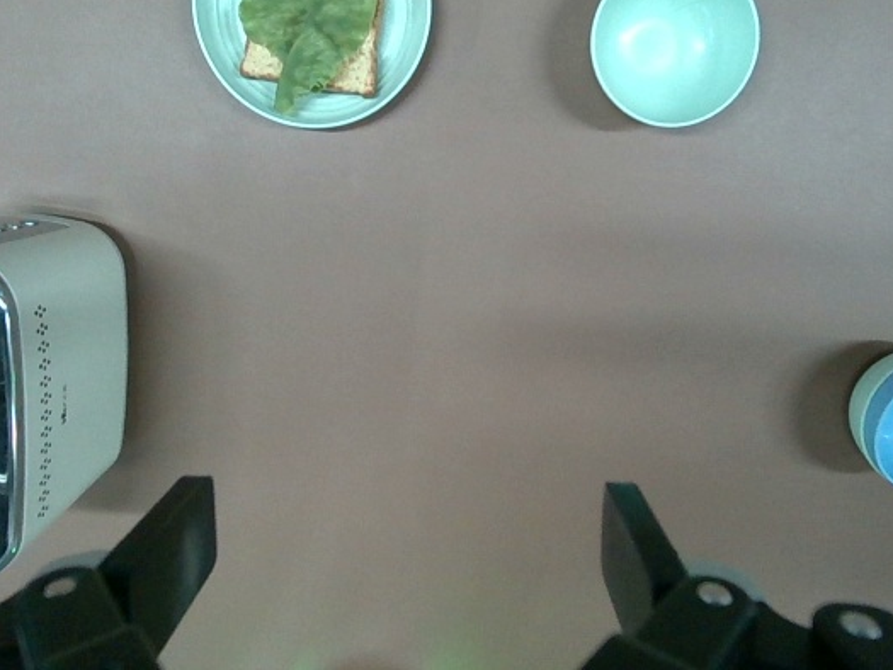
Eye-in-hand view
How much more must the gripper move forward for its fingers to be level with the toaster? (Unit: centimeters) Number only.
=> 28.0
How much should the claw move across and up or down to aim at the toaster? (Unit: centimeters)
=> 28.7 to the left; 1.7 up
